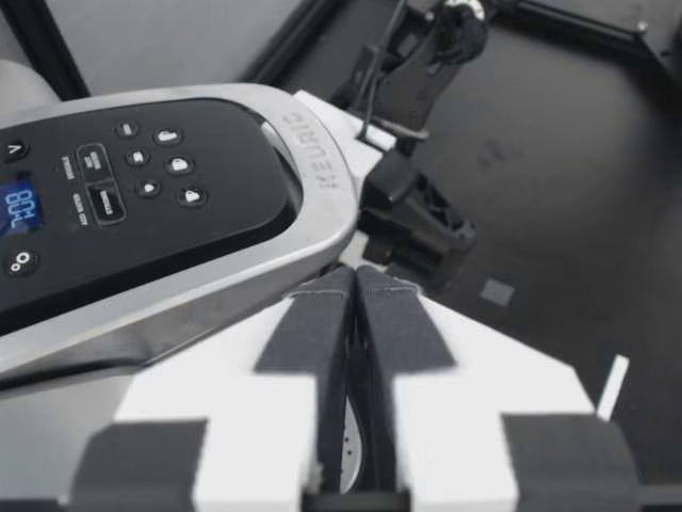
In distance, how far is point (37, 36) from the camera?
0.413m

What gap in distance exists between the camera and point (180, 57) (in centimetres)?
54.9

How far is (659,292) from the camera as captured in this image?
21.61 inches

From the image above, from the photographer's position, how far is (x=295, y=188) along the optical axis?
0.857 feet

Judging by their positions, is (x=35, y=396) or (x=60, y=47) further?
(x=60, y=47)

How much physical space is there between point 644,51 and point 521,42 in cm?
11.8

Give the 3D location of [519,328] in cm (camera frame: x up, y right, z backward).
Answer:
(-6.0, 12.4, -53.8)

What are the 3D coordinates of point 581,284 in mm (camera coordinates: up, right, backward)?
(-26, 179, -556)

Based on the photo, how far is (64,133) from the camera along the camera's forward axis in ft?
0.832

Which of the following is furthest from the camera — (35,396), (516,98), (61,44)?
(516,98)

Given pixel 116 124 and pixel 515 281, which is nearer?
pixel 116 124

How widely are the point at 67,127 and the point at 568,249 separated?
42.8 centimetres

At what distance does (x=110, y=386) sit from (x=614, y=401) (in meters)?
0.396

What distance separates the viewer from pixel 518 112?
648mm

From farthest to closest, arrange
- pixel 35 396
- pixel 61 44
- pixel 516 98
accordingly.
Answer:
pixel 516 98 → pixel 61 44 → pixel 35 396

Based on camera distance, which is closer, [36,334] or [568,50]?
[36,334]

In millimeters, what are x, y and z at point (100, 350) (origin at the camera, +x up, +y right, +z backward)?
(-32, -86, -223)

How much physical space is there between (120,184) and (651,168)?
0.510 metres

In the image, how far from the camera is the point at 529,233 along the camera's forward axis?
58.3 centimetres

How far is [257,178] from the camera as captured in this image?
0.254 m

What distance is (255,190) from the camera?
0.822 ft

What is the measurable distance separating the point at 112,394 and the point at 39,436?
2.4cm

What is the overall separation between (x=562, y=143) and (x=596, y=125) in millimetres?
41
